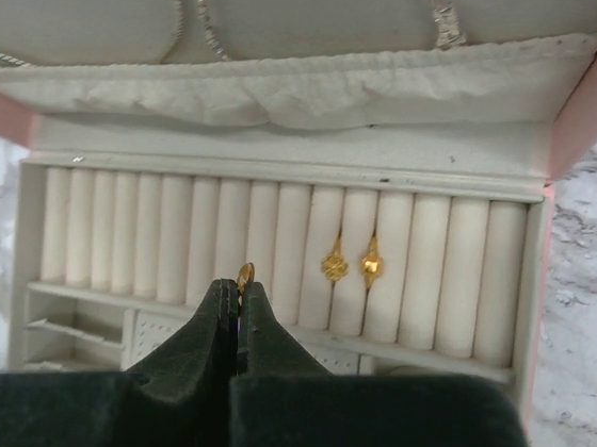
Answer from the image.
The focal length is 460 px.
depth of the surface at (340, 424) (cm): 3.1
depth of the surface at (436, 286) (cm): 17.8
depth of the surface at (500, 32) (cm): 11.3
